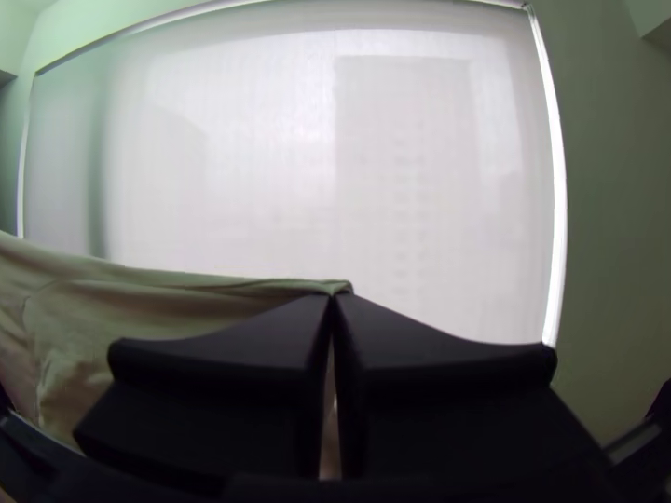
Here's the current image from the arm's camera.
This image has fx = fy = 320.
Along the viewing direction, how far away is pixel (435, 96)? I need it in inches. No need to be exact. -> ~26 inches
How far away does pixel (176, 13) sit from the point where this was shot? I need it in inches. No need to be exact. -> ~26 inches
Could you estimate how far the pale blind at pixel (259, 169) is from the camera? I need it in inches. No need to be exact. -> ~29 inches
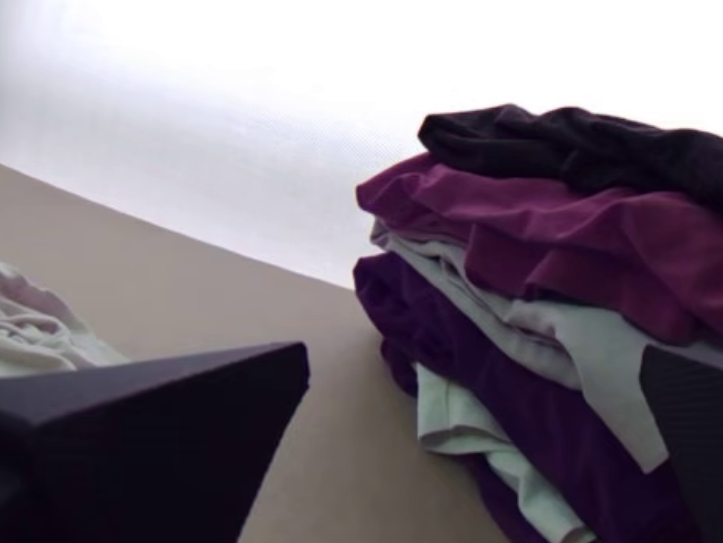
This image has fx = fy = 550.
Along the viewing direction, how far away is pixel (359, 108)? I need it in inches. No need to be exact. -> ~24 inches
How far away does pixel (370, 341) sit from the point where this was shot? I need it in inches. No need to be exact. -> ~19 inches
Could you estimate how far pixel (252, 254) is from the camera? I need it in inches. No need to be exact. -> ~27 inches
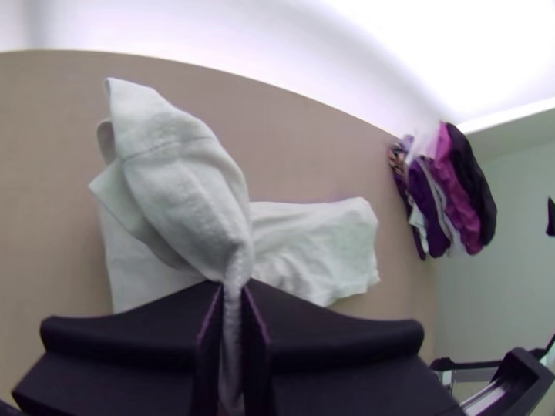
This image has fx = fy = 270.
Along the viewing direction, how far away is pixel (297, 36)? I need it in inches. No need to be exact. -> ~16 inches
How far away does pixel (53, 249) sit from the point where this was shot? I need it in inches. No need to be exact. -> ~7 inches
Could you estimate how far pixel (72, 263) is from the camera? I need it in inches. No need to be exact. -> ~8 inches
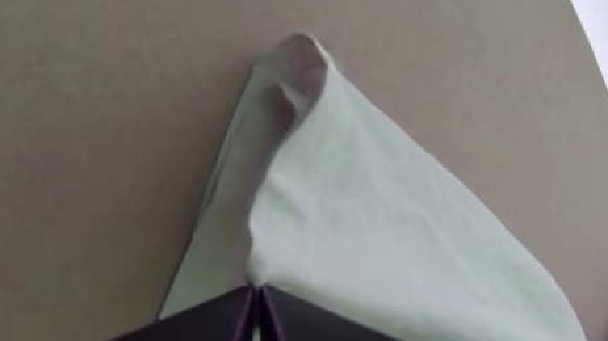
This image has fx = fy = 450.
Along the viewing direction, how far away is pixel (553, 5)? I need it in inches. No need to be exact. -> ~12 inches
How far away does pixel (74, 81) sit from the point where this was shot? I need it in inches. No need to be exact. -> ~5 inches
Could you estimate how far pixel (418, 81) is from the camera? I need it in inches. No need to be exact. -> ~9 inches
